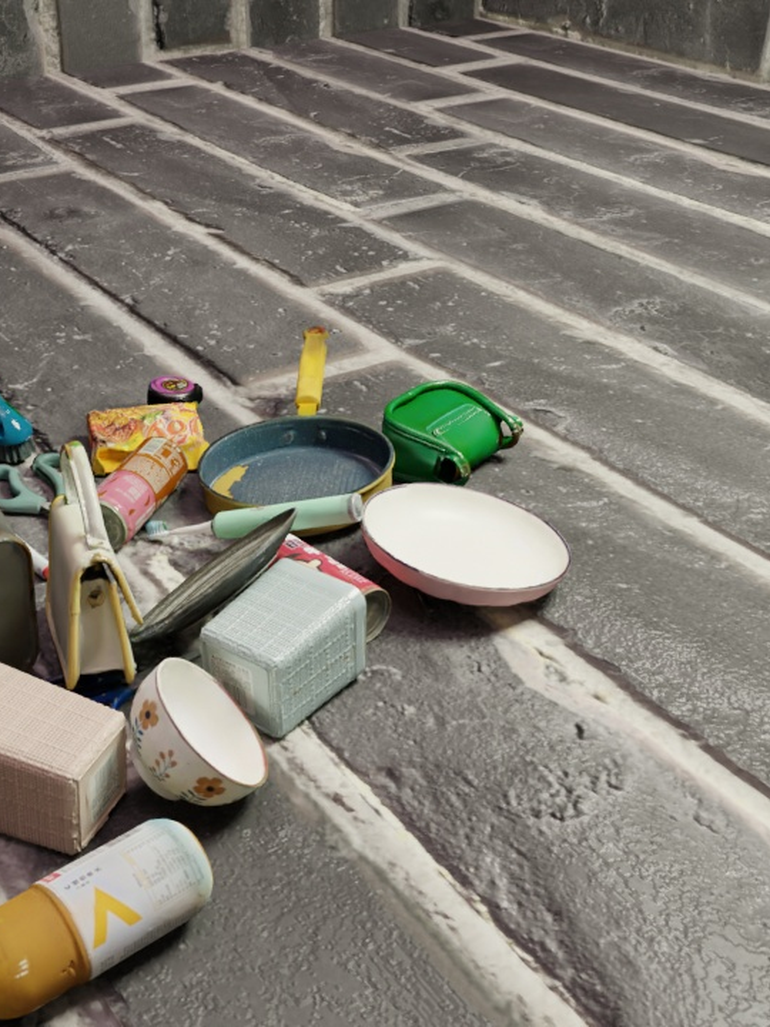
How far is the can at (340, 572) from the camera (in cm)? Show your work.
Opposite edges: (288, 535), (386, 625)
Real size ≈ 11.6 cm
Size in pixels = √((386 − 288)² + (625 − 535)²) = 133 px
Focal length ≈ 1310 px
Depth = focal length × real size / size in pixels = 1310 × 11.6 / 133 = 114.3 cm
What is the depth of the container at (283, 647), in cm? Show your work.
Opposite edges: (230, 695), (355, 586)
Real size ≈ 13.1 cm
Size in pixels = √((355 − 230)² + (695 − 586)²) = 166 px
Depth = focal length × real size / size in pixels = 1310 × 13.1 / 166 = 103.4 cm
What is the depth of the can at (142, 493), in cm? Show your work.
Opposite edges: (105, 528), (183, 450)
Real size ≈ 10.8 cm
Size in pixels = √((183 − 105)² + (528 − 450)²) = 110 px
Depth = focal length × real size / size in pixels = 1310 × 10.8 / 110 = 128.6 cm
